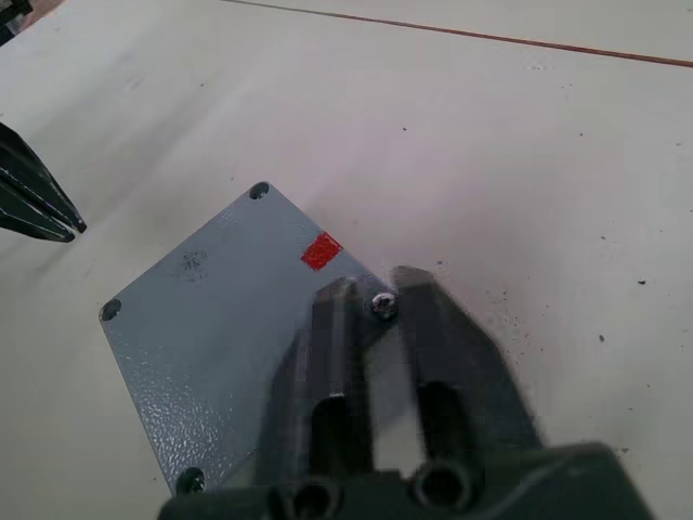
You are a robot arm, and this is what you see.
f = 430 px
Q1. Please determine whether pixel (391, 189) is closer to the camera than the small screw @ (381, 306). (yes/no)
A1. no

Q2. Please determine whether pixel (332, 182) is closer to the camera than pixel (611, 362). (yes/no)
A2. no

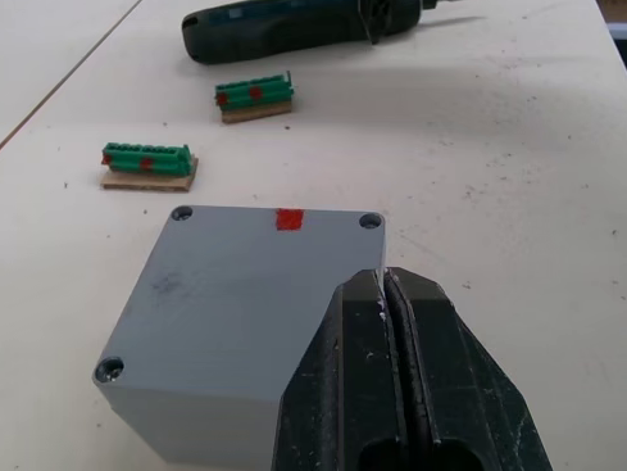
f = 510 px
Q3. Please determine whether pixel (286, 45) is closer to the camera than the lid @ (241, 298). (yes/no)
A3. no

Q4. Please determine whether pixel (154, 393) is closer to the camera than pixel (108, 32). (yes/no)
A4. yes

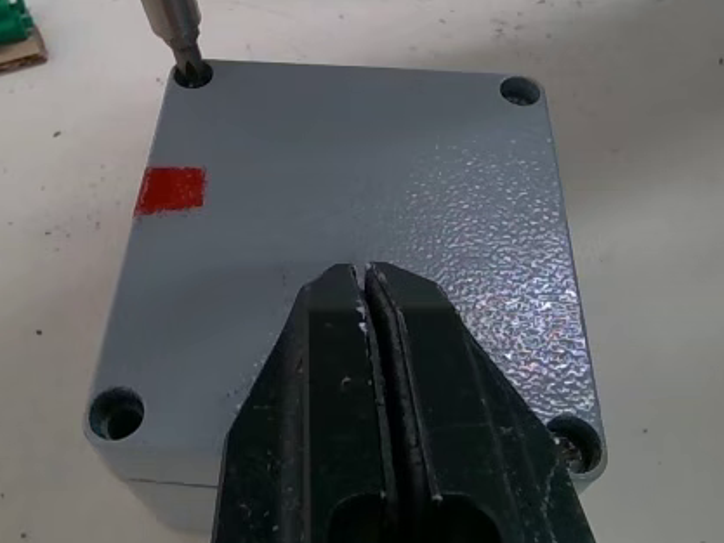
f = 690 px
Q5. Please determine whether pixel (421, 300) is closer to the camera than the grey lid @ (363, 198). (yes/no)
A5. yes

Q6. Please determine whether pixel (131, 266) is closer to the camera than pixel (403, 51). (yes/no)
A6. yes

